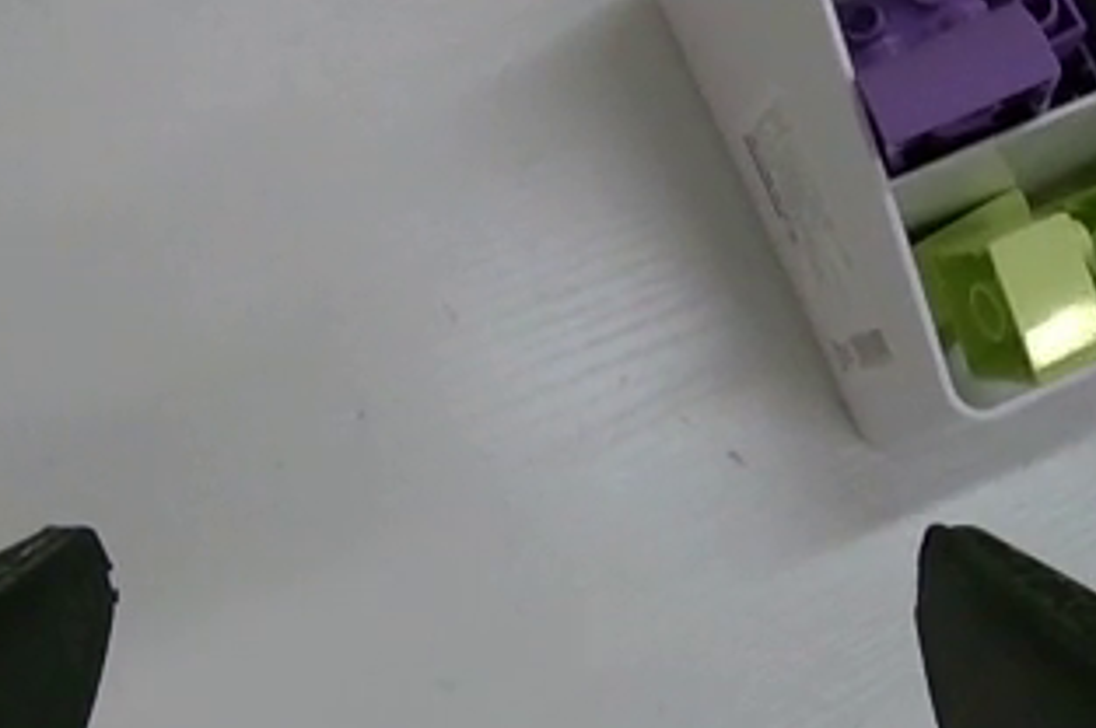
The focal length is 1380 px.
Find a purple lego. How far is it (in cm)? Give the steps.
Position in the image: (985, 75)
Endpoints: (873, 120), (1048, 49)
Apparent size = √((1048 - 873)² + (120 - 49)²) = 189 px
True size ≈ 3.2 cm
Distance from the camera = focal length × true size / apparent size = 1380 × 3.2 / 189 = 23.4 cm
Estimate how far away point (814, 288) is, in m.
0.326
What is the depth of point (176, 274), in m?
0.342
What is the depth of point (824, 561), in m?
0.337
